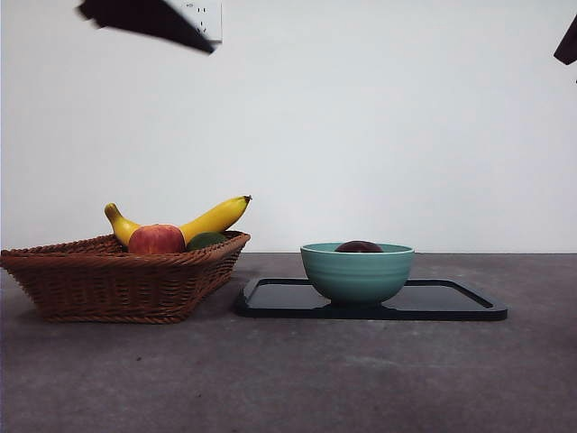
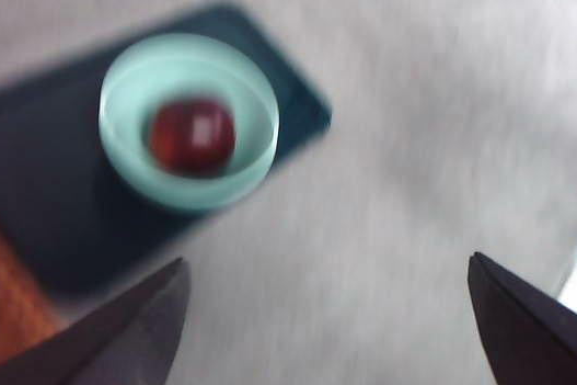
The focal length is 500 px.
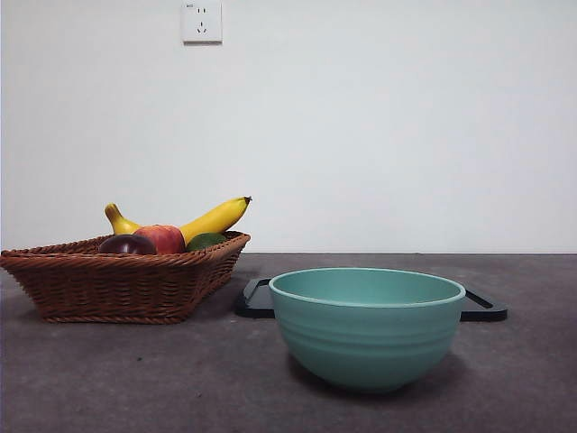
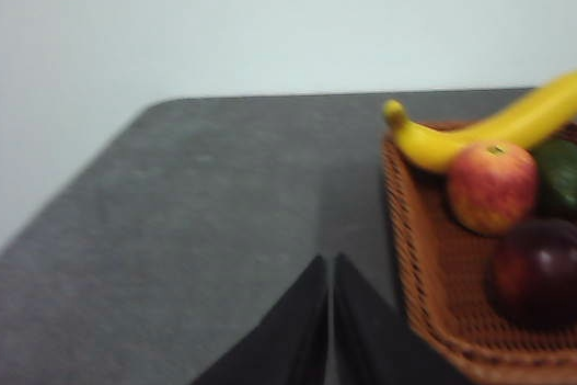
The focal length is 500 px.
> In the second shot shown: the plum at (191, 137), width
About 6.1 centimetres
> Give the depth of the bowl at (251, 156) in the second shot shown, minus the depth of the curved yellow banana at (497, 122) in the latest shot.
-6.2 centimetres
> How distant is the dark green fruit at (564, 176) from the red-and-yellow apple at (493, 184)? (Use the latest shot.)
About 6.7 centimetres
